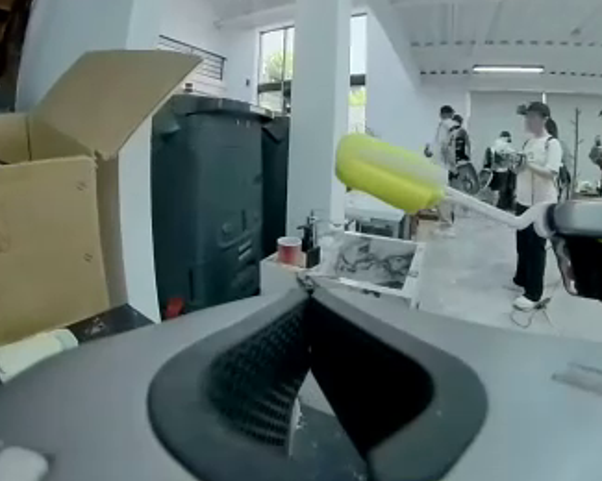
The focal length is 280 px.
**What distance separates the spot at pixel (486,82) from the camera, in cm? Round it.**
336 cm.

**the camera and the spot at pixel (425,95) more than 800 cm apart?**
no

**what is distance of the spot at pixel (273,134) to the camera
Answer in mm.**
Roughly 1420 mm from the viewpoint.

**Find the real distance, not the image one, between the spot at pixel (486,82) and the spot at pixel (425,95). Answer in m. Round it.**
I get 1.01 m.

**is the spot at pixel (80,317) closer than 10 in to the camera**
no

